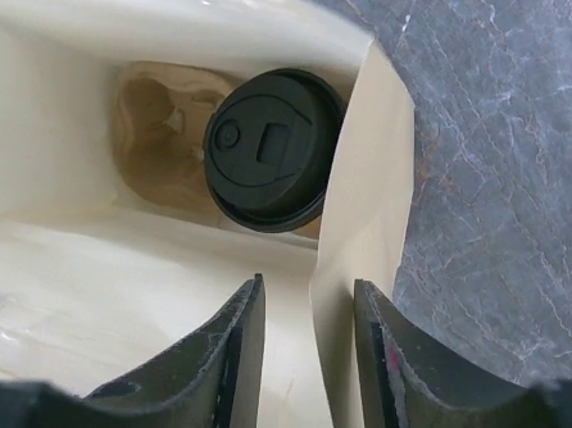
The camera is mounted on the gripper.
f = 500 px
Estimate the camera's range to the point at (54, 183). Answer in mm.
321 millimeters
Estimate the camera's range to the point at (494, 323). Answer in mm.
363 millimeters
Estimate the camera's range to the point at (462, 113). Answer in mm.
363 millimeters
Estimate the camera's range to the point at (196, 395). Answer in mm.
72 millimeters
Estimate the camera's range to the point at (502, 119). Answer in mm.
357 millimeters
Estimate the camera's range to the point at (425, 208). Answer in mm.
371 millimeters
